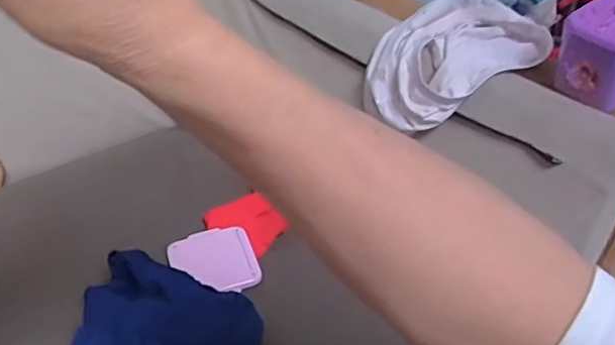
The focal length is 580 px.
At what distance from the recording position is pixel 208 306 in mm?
632

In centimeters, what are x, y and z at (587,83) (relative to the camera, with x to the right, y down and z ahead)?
(31.3, -10.0, 65.3)

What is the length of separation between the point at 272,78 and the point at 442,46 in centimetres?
53.2

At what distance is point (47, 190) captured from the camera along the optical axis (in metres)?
0.94

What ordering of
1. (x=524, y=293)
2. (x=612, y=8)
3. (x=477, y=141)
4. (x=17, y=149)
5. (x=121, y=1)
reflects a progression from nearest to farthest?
(x=121, y=1) < (x=524, y=293) < (x=612, y=8) < (x=477, y=141) < (x=17, y=149)

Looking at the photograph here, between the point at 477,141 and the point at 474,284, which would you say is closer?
the point at 474,284

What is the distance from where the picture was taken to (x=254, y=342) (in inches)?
24.08

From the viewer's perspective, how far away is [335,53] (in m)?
0.82

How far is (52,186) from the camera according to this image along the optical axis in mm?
936

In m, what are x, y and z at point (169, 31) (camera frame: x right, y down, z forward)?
(-0.048, -0.049, 0.200)

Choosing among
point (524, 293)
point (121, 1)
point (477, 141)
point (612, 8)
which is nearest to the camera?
point (121, 1)

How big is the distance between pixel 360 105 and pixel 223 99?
2.028 ft

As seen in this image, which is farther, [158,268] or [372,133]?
[158,268]

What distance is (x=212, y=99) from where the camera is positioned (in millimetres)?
209

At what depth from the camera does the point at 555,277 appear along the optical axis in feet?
0.76

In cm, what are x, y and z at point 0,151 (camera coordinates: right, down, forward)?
(-49.6, -3.3, 92.5)

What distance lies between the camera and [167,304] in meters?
0.63

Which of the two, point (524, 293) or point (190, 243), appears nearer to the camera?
point (524, 293)

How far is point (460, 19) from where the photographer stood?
0.77 m

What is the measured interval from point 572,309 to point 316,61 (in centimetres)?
67.5

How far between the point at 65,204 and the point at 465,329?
0.83 metres

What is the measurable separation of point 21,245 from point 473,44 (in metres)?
0.75

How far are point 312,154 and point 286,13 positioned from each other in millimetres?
727
